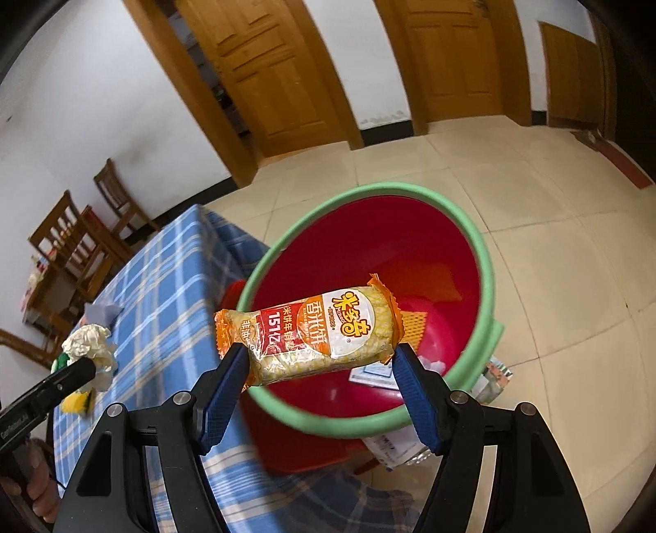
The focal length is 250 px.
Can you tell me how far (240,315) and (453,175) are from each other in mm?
1266

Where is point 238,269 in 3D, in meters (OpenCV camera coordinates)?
(-0.169, -0.022, 0.489)

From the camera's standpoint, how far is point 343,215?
0.29 m

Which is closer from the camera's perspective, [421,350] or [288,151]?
[421,350]

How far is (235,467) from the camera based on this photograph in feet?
0.40

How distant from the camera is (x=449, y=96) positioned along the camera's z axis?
127.9 cm

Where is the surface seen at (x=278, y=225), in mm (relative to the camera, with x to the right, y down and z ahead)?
(-232, -287, 1292)

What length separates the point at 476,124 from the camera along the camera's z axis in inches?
51.01

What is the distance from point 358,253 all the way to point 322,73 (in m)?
1.42

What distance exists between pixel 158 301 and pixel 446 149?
152.9 centimetres

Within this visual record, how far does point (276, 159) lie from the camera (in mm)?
1905

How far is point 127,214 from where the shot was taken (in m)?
1.67

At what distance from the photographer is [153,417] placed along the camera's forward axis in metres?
0.06

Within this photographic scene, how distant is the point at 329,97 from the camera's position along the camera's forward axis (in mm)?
1397

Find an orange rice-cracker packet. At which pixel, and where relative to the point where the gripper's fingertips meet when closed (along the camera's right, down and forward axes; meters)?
[312, 333], offset (-0.006, -0.012, -0.015)

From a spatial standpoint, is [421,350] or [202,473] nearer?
[202,473]

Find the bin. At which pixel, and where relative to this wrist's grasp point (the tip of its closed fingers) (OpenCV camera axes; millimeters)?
(456,328), offset (194, 33, 199)

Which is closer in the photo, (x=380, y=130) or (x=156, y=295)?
(x=156, y=295)

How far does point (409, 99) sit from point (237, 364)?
5.590 ft
